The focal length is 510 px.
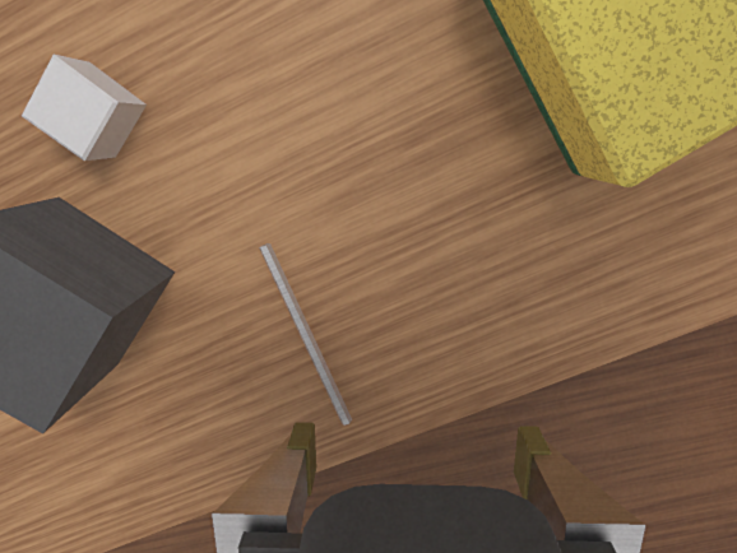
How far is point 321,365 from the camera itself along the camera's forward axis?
181 mm

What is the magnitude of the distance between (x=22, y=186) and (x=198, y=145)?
6.2cm

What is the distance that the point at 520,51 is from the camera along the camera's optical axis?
0.475ft

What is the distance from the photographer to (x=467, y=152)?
0.16m

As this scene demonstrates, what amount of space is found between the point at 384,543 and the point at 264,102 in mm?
129

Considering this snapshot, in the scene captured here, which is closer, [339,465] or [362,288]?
[362,288]

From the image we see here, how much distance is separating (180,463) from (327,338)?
80 mm

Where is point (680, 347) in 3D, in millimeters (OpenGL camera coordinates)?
(112, -26, -182)

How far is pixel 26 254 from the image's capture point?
0.437 feet

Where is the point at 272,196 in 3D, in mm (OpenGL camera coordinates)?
(-32, 26, -168)

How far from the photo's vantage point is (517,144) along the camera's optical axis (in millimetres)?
163

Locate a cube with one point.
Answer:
(32, 307)

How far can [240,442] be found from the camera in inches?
7.69

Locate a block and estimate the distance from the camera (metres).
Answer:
(83, 108), 0.142 metres

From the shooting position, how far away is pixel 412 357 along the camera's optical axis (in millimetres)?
184

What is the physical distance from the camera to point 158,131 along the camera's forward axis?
0.535 feet

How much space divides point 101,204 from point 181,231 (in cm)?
2.8

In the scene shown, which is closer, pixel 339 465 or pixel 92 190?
pixel 92 190
